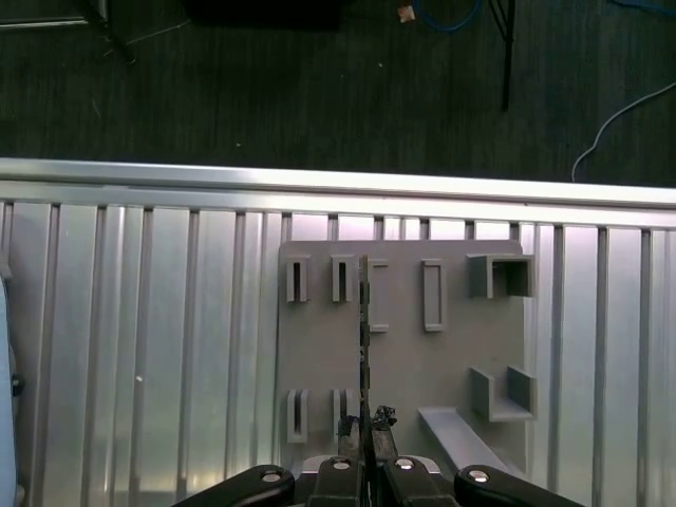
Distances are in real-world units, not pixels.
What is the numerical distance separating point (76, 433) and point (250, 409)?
0.485 ft

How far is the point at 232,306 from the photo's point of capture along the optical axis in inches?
13.98

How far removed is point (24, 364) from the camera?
34.8 centimetres

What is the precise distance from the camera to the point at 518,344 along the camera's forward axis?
0.354 meters

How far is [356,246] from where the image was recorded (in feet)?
1.157

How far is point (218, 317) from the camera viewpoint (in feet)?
1.162

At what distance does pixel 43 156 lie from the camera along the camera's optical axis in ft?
3.810

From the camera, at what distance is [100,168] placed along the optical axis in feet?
1.159

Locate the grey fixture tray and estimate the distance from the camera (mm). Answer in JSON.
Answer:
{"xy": [444, 360], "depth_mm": 352}

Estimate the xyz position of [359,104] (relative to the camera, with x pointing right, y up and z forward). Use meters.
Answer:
(0.066, 0.441, 1.186)

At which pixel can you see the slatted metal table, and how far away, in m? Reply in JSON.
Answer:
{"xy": [160, 318], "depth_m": 0.353}

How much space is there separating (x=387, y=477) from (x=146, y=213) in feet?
1.058

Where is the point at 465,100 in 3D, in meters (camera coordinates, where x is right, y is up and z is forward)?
(0.371, 0.456, 1.199)

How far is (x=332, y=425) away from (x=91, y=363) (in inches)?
8.24

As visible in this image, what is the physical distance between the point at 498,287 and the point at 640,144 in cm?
120.7

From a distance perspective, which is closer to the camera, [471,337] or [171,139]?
[471,337]

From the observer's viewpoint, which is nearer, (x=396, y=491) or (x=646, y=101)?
(x=396, y=491)

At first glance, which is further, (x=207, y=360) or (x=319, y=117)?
(x=319, y=117)

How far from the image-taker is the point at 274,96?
1179 mm
